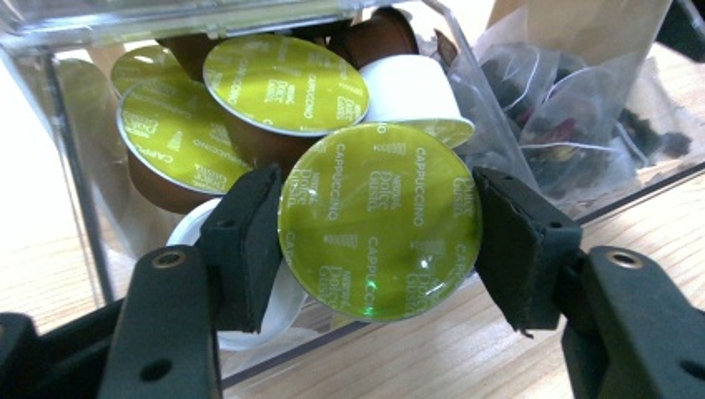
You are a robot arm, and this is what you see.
Report the depth value at the green-lidded coffee capsule seen at (381,220).

85 millimeters.

Is the gap between the camera and the spot at pixel (255,44) smaller than 220 millimeters?

Yes.

is the spot at pixel (93,72) behind the spot at pixel (288,256) depth-wise

Yes.

depth from camera for the spot at pixel (326,65)

125 millimeters.

What is the direct line distance between the green-lidded coffee capsule seen at (381,220) and the spot at pixel (516,308)?

34 millimeters.

